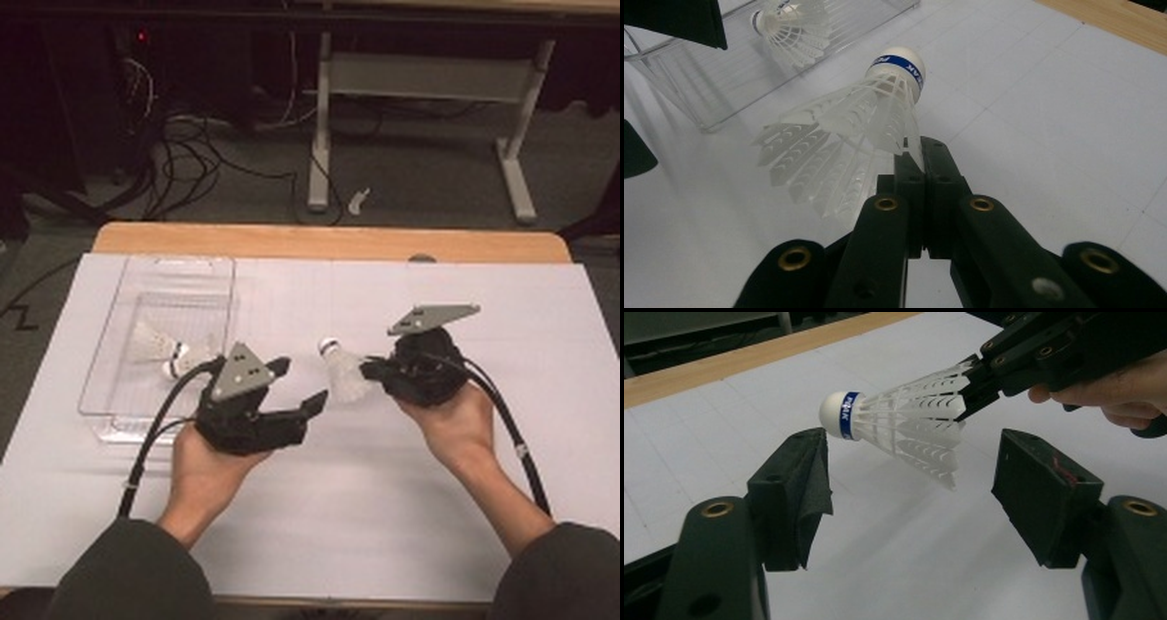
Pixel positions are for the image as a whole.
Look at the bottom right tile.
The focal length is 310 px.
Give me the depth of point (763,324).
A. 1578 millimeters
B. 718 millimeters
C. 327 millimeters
A. 1578 millimeters
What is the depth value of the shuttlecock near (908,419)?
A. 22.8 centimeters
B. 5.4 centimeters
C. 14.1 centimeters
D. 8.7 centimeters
C. 14.1 centimeters
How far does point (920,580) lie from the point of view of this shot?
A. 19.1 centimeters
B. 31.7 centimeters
A. 19.1 centimeters
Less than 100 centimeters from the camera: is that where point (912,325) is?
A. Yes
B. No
A. Yes
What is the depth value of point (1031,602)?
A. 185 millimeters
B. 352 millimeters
A. 185 millimeters
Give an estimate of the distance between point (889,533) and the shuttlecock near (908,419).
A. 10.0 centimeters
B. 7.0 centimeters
A. 10.0 centimeters
